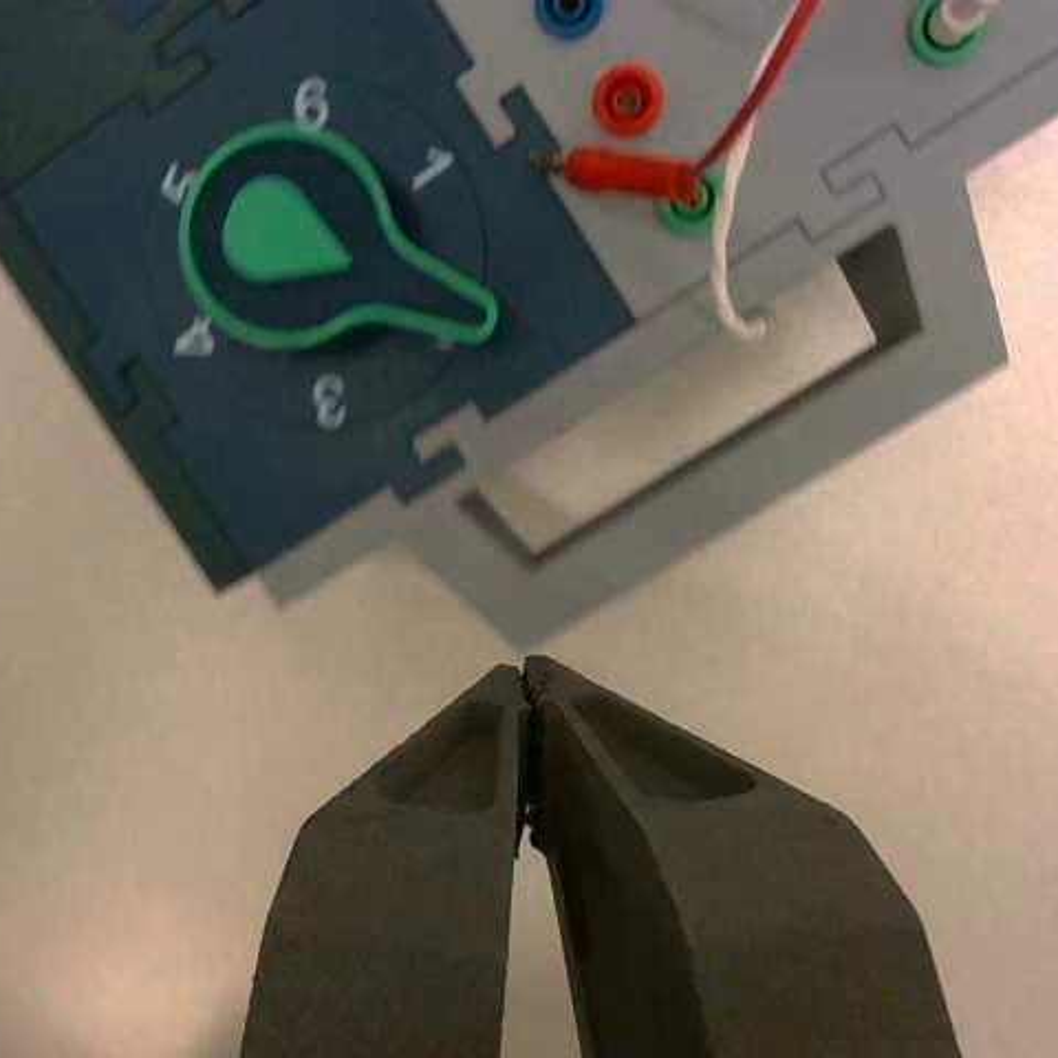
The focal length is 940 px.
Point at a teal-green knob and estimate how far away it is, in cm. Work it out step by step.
Pixel: (300, 241)
Opposite edges: (336, 136), (340, 334)
Size in the image = √((340 − 336)² + (334 − 136)²) = 198 px
Real size ≈ 3.7 cm
Distance from the camera = focal length × real size ÷ size in the image = 940 × 3.7 ÷ 198 = 17.6 cm
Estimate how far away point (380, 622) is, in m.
0.295
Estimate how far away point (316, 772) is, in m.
0.305
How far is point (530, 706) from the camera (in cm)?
12.1
